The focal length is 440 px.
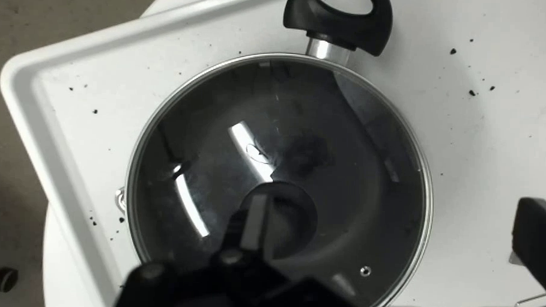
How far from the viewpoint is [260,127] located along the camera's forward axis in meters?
0.440

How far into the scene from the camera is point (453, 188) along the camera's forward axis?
17.34 inches

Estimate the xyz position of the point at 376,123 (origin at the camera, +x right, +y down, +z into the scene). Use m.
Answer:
(0.090, -0.026, 0.379)

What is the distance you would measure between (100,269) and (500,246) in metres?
0.438

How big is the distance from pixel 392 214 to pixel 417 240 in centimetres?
5.7

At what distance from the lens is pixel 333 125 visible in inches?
16.45

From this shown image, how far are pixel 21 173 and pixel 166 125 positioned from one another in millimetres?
1107

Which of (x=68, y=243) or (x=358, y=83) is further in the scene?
(x=68, y=243)

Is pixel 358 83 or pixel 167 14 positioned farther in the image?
pixel 167 14

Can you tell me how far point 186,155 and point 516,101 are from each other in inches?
12.99

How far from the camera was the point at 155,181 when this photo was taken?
0.426 metres

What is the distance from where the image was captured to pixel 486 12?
407mm

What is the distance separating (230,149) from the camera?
17.80 inches

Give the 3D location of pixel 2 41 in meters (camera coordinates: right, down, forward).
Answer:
(-0.710, -0.296, 1.237)

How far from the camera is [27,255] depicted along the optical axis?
4.511ft

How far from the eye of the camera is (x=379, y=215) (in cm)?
41.8

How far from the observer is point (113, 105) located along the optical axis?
0.472m

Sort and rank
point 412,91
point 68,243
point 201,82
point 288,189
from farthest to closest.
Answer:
1. point 68,243
2. point 412,91
3. point 201,82
4. point 288,189

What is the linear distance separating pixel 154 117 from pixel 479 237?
1.133 feet

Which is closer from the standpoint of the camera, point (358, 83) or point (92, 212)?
point (358, 83)

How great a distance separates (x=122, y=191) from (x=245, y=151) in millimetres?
147

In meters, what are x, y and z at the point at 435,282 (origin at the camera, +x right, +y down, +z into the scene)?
(0.177, 0.141, 0.463)

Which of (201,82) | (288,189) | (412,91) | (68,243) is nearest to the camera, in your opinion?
(288,189)
